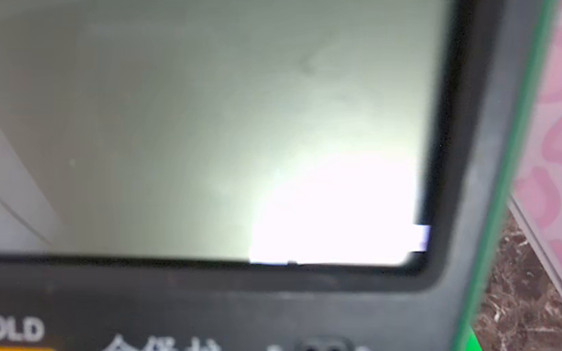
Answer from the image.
- Could you estimate how far the multimeter seen at <160, 113> is from the camera? In metres, please.
- 0.046 m.
- The spot at <26, 14> is how far from the camera? In metres, please.
- 0.043 m.
- The spot at <130, 142> — depth? In metres, please.
- 0.046 m.
- the spot at <151, 227> further than 0.03 m from cam
(yes/no)
- Yes.
- How far back from the lens is the spot at <498, 341>? In metres, please.
- 0.435 m.
- The spot at <127, 274> — depth? In metres, please.
- 0.047 m.
